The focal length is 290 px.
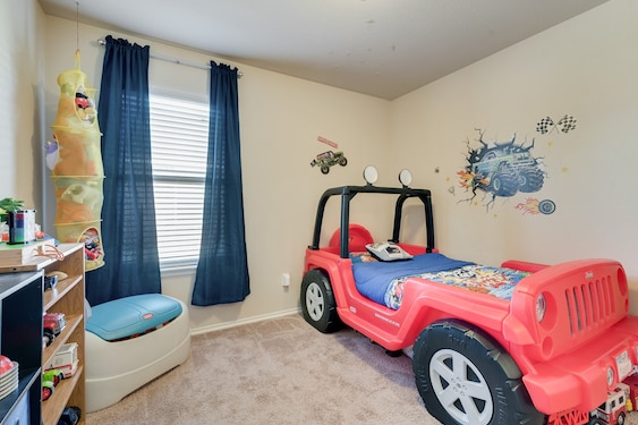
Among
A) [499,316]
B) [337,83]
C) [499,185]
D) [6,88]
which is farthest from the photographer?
[337,83]

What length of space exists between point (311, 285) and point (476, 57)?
8.58 ft

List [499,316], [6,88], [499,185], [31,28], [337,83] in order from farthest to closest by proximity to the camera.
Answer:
[337,83]
[499,185]
[31,28]
[6,88]
[499,316]

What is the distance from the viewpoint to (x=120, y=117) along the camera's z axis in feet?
7.35

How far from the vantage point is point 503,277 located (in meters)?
1.98

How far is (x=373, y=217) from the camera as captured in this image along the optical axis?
3.60 meters

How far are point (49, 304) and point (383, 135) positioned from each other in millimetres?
3413

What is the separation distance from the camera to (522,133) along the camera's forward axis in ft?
7.76

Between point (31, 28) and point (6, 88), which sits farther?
point (31, 28)

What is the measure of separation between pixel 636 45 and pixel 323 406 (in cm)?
296

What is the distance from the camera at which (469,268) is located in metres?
2.31

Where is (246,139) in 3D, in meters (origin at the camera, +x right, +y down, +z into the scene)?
(-0.69, -0.70, 2.82)

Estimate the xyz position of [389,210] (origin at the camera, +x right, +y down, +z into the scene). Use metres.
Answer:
(0.90, -0.03, 3.69)

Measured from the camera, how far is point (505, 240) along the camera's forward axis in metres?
2.50

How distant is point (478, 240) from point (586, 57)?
159 centimetres

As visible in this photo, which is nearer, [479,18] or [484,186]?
[479,18]

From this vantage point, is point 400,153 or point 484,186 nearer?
point 484,186

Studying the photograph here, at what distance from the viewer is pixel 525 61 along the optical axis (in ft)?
7.70

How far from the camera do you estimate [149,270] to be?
7.68 ft

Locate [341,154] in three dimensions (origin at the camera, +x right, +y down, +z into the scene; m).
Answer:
(0.27, -0.67, 3.36)

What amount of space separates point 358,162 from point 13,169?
9.45 feet

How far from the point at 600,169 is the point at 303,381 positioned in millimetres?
2472

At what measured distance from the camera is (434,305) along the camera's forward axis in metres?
1.60
